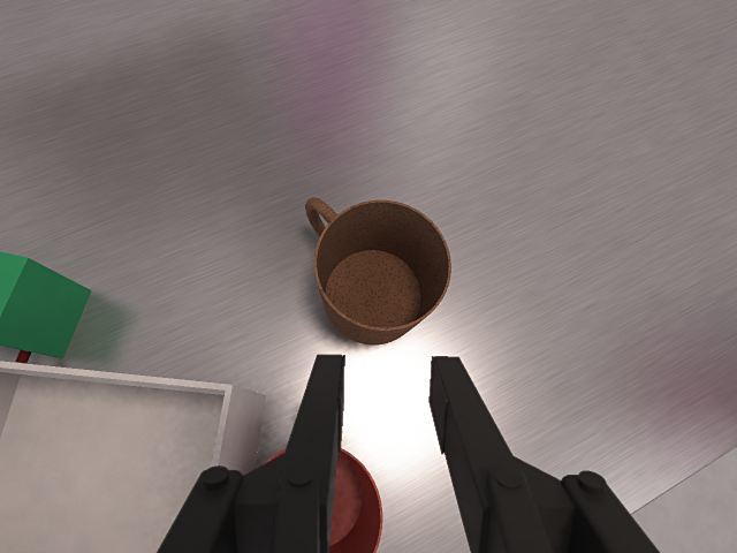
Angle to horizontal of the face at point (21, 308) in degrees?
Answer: 90 degrees
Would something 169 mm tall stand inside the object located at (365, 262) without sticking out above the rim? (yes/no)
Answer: No
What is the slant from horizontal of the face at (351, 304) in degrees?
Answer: 0 degrees
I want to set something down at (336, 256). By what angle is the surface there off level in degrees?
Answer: 86 degrees
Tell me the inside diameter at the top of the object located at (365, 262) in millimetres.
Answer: 96 mm
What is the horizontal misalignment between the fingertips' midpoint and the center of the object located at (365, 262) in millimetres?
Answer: 97 mm
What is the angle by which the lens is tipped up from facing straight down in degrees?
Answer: 18 degrees
